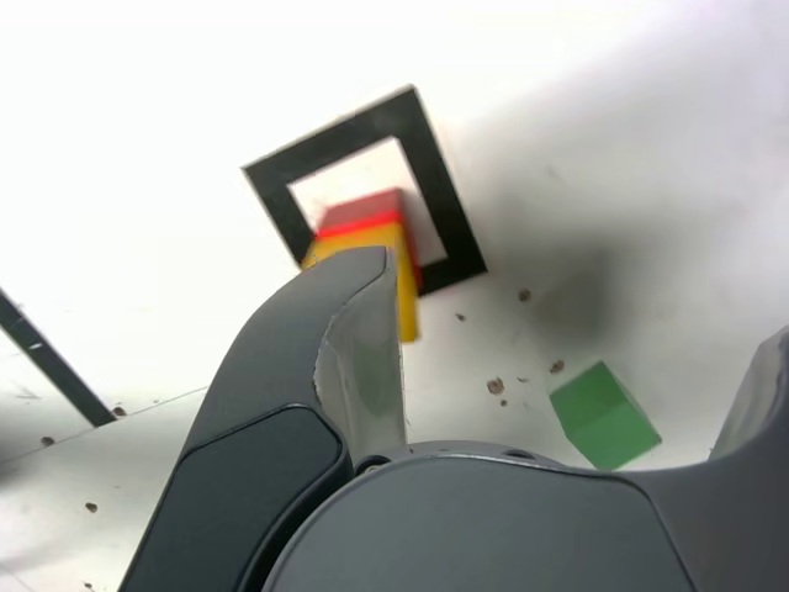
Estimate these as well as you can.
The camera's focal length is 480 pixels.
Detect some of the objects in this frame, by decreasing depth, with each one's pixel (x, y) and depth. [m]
1. green block: [596, 413]; 0.276 m
2. red block: [387, 206]; 0.231 m
3. yellow block: [391, 236]; 0.208 m

